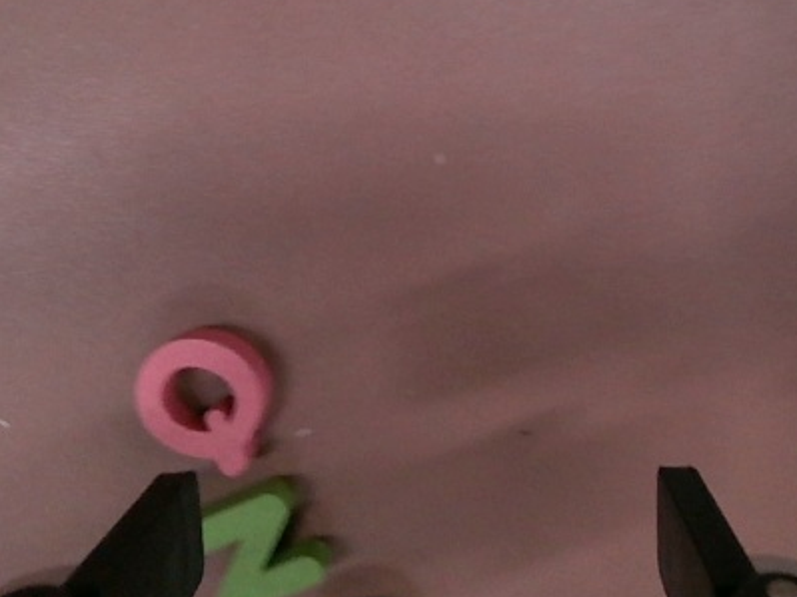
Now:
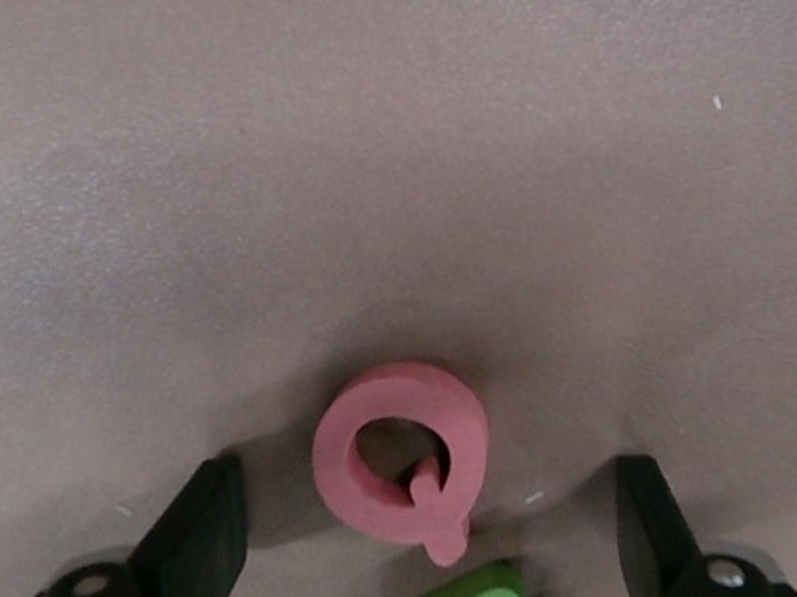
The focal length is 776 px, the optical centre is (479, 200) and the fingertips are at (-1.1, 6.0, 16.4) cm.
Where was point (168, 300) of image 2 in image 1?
[41, 274]
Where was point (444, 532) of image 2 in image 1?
[229, 452]
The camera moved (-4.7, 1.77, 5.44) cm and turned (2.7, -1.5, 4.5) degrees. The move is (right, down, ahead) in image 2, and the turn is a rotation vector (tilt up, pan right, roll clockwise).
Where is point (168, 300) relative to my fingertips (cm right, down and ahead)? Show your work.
Match in image 1: (41, 274)
Lens distortion: small
With the camera's turn undone = (41, 274) rotated by (-2.7, 1.5, -4.5) degrees = (73, 343)
Shift in x = 73 - 168 = -95 px
Pixels from centre = 73 - 479 = -406 px
Depth = (focal length * move right - pixels from centre * move ahead) / shift = (776 * (-4.7) - (-406) * 5.44) / (-95) = (-3647.2 - (-2208.64)) / (-95) = -1438.56 / (-95) = 15.1 cm
Right of the camera = (x - centre x) * depth / focal length = (168 - 479) * 15.1 / 776 = -6.1 cm
Down from the camera = (y - centre y) * depth / focal length = (300 - 200) * 15.1 / 776 = 1.9 cm
Offset = (right, down, depth) - fingertips = (-6.1, 1.9, 15.1) - (-1.1, 6.0, 16.4) = (-5.0, -4.1, -1.3) cm
Between the fingers? no
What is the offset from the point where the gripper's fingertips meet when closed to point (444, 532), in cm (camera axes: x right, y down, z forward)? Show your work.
Match in image 1: (229, 452)
Lens distortion: small
With the camera's turn undone = (229, 452) rotated by (-2.7, 1.5, -4.5) degrees = (269, 509)
Shift in x = 269 - 444 = -175 px
Pixels from centre = 269 - 479 = -210 px
Depth = (focal length * move right - pixels from centre * move ahead) / shift = (776 * (-4.7) - (-210) * 5.44) / (-175) = (-3647.2 - (-1142.4)) / (-175) = -2504.8 / (-175) = 14.3 cm
Right of the camera = (x - centre x) * depth / focal length = (444 - 479) * 14.3 / 776 = -0.6 cm
Down from the camera = (y - centre y) * depth / focal length = (532 - 200) * 14.3 / 776 = 6.1 cm
Offset = (right, down, depth) - fingertips = (-0.6, 6.1, 14.3) - (-1.1, 6.0, 16.4) = (0.5, 0.1, -2.1) cm
Between the fingers? yes
